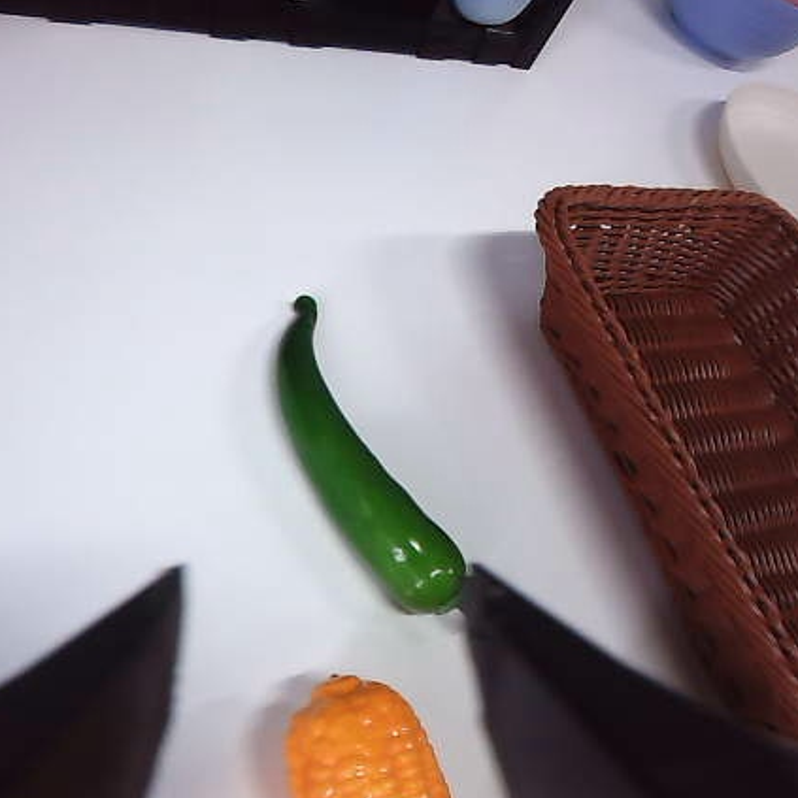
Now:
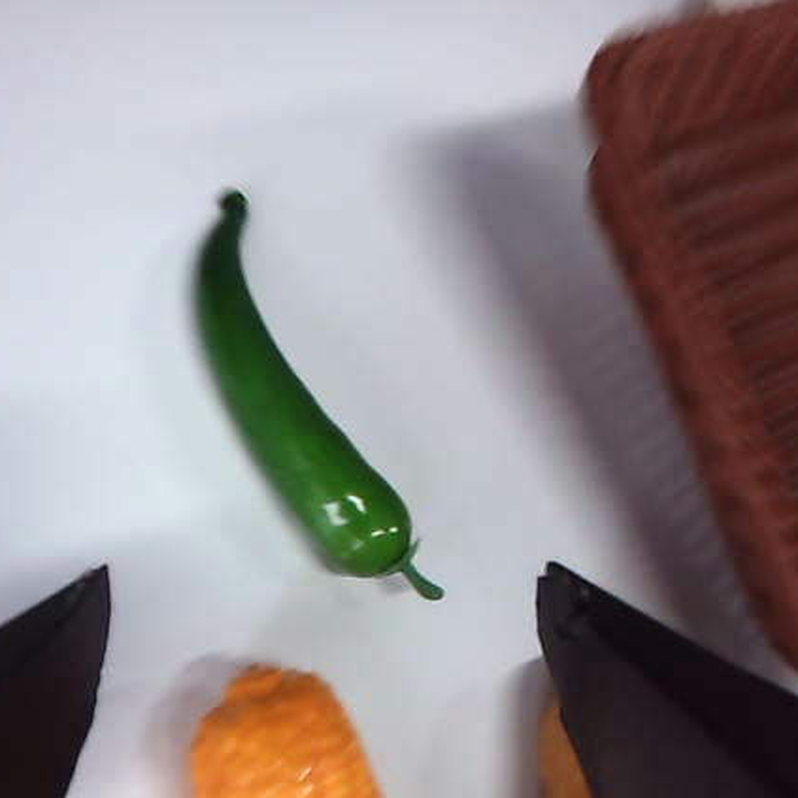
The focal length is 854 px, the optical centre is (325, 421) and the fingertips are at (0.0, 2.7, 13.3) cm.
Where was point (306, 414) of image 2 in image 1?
[371, 473]
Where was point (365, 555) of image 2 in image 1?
[426, 592]
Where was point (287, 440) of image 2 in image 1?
[356, 496]
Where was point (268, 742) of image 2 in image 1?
[349, 728]
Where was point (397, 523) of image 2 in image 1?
[452, 563]
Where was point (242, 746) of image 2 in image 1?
[327, 731]
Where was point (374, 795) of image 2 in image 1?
[441, 780]
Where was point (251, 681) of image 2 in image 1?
[333, 684]
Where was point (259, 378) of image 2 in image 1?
[331, 445]
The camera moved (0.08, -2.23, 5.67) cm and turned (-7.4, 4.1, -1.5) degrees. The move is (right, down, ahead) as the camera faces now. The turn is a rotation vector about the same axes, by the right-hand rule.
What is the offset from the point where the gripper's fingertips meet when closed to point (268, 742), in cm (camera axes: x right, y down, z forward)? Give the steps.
In image 1: (349, 728)
Lens distortion: small
Corrected for the turn = (349, 728) rotated by (7.4, -4.1, 1.5) degrees = (282, 608)
Disparity in y = 608 − 742 = -134 px
Pixels from centre = 608 − 421 = 187 px
Depth = (focal length × move down − pixels from centre × move ahead) / disparity = (854 × (-2.23) − 187 × 5.67) / (-134) = (-1904.42 − 1060.29) / (-134) = -2964.71 / (-134) = 22.1 cm
Right of the camera = (x − centre x) × depth / focal length = (268 − 325) × 22.1 / 854 = -1.5 cm
Down from the camera = (y − centre y) × depth / focal length = (742 − 421) × 22.1 / 854 = 8.3 cm
From the fingertips = (right, down, depth) − fingertips = (-1.5, 8.3, 22.1) − (0.0, 2.7, 13.3) = (-1.5, 5.6, 8.8) cm
Is that point where the fingertips would close? no
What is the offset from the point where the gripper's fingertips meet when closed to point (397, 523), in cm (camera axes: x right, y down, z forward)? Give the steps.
In image 1: (452, 563)
Lens distortion: small
Corrected for the turn = (452, 563) rotated by (7.4, -4.1, 1.5) degrees = (387, 453)
Disparity in y = 453 − 523 = -70 px
Pixels from centre = 453 − 421 = 32 px
Depth = (focal length × move down − pixels from centre × move ahead) / disparity = (854 × (-2.23) − 32 × 5.67) / (-70) = (-1904.42 − 181.44) / (-70) = -2085.86 / (-70) = 29.8 cm
Right of the camera = (x − centre x) × depth / focal length = (397 − 325) × 29.8 / 854 = 2.5 cm
Down from the camera = (y − centre y) × depth / focal length = (523 − 421) × 29.8 / 854 = 3.6 cm
From the fingertips = (right, down, depth) − fingertips = (2.5, 3.6, 29.8) − (0.0, 2.7, 13.3) = (2.5, 0.9, 16.5) cm
Is that point where the fingertips would close? no
